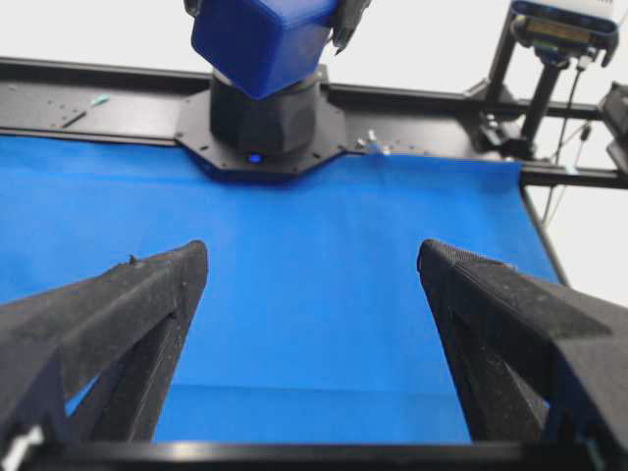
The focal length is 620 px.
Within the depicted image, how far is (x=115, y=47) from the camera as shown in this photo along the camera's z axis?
36.23 inches

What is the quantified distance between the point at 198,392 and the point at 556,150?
546 mm

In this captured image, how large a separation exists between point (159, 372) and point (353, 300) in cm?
44.3

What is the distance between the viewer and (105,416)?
0.127m

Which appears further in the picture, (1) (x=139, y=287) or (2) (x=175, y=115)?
(2) (x=175, y=115)

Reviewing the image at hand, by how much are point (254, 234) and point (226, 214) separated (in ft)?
0.133

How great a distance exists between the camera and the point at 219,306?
1.806 feet

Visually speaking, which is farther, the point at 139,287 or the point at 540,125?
the point at 540,125

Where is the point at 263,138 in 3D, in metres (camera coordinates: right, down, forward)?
(-0.044, -0.100, 0.674)

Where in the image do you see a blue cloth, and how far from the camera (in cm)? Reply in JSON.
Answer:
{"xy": [294, 295], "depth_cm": 56.8}

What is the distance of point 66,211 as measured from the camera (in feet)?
2.041

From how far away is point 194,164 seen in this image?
2.250 feet

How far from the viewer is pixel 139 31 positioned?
3.169ft

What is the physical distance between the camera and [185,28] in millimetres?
992

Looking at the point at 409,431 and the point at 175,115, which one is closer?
the point at 409,431

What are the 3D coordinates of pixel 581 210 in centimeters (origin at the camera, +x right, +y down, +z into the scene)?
(31.8, -2.4, 71.5)

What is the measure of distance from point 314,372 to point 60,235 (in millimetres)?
280

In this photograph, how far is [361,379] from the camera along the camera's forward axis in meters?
0.509
